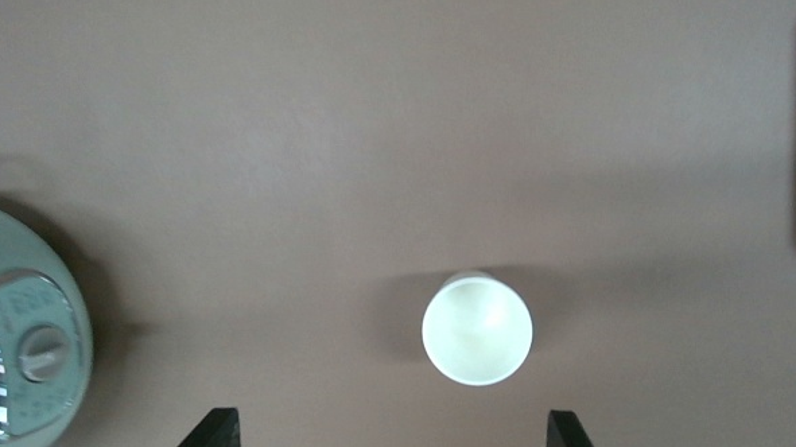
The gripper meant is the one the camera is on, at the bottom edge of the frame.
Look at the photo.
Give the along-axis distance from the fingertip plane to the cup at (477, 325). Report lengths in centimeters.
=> Around 23.3 centimeters to go.
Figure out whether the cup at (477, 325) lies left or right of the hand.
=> I'm going with right.
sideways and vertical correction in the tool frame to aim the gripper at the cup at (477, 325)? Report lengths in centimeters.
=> It's 4.9 centimeters right and 2.3 centimeters down.
